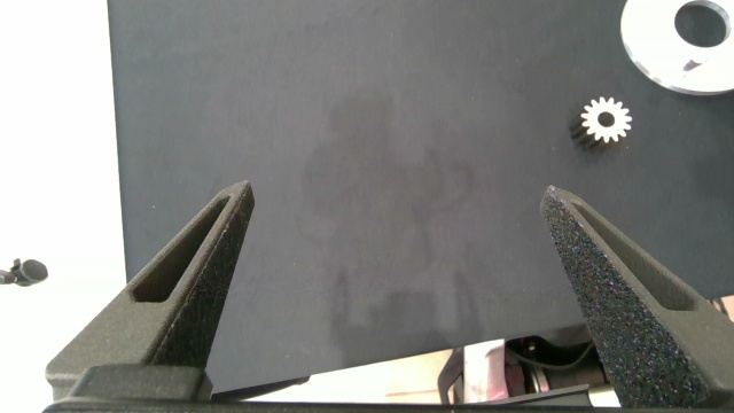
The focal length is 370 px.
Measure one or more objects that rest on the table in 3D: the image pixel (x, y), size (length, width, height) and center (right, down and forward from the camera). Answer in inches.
small metal gear: [604, 121], [1.8, 1.6, 1.1], [8.4, -3.1, 13.5] in

